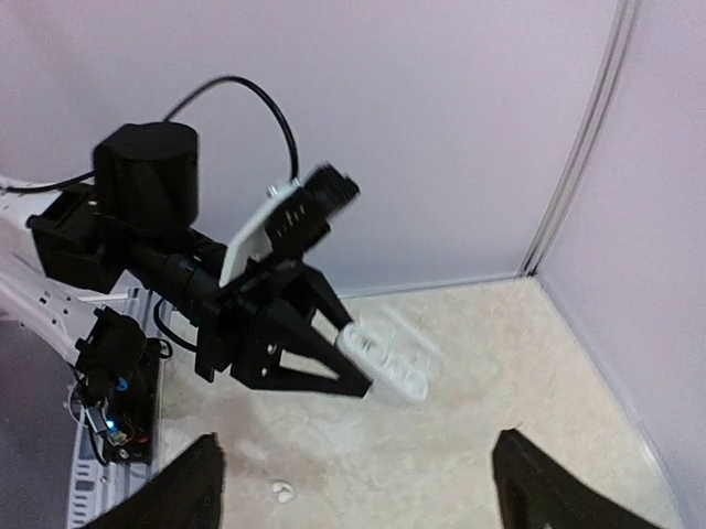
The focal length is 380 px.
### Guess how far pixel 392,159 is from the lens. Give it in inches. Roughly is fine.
~21 inches

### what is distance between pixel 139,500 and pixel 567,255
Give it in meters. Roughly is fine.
~0.78 meters

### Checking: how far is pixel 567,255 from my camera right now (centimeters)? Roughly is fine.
~67 centimeters

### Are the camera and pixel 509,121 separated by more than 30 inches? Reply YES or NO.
NO

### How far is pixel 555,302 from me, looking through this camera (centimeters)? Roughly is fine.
~69 centimeters

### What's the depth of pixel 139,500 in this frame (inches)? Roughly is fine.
~2 inches

